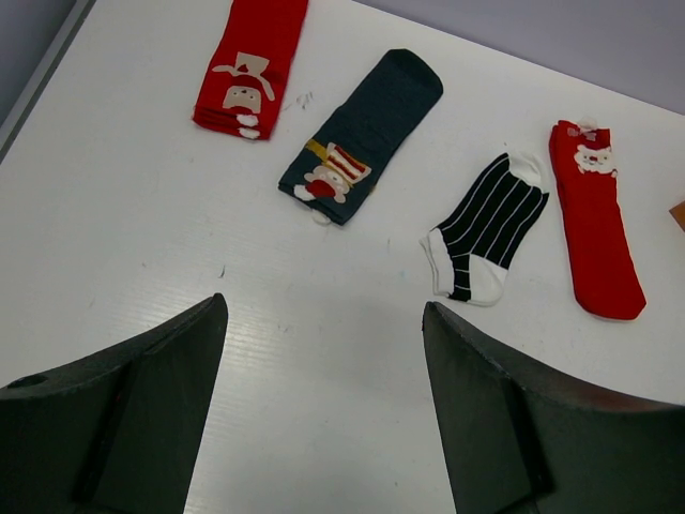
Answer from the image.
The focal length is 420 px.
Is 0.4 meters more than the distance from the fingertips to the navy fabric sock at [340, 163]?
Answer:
Yes.
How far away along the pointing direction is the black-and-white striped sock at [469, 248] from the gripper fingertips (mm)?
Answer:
207 millimeters.
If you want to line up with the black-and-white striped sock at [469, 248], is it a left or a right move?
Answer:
Right.
